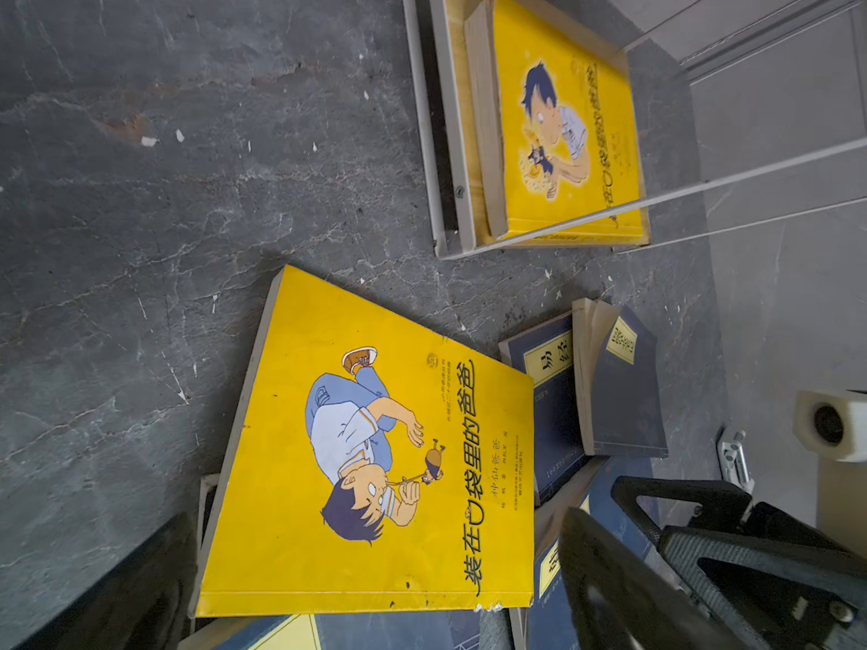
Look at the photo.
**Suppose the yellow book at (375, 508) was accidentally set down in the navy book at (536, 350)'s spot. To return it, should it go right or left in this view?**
left

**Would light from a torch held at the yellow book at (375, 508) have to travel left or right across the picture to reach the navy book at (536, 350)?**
right

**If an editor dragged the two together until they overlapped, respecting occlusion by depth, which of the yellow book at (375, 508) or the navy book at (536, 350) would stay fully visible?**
the yellow book

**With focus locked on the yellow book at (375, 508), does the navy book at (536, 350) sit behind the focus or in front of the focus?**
behind the focus

